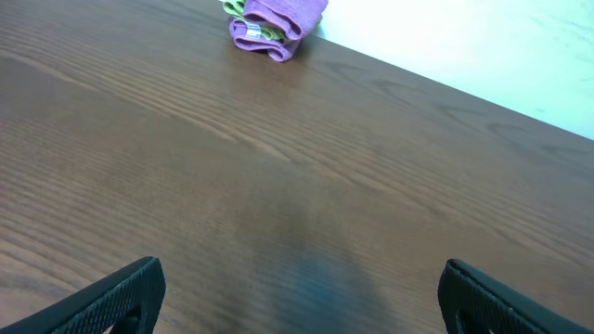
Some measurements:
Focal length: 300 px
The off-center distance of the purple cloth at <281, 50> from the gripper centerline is 1.1 inches to the left.
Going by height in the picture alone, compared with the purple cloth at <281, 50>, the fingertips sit lower.
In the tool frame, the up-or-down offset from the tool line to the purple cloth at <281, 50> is 1.2 inches up.
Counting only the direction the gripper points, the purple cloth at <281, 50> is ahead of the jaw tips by 16.3 inches.
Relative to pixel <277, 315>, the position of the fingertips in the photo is higher.
